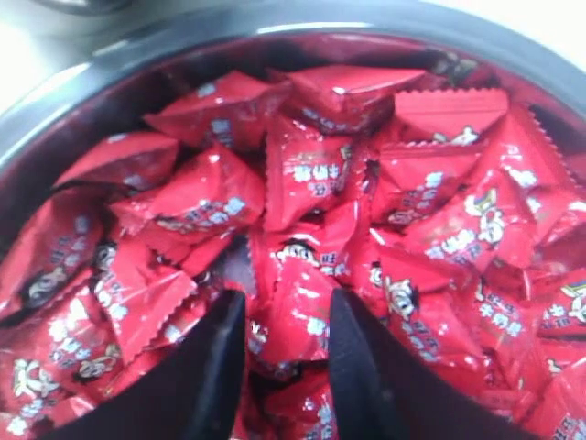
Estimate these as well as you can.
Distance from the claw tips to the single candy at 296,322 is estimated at 0.5 cm.
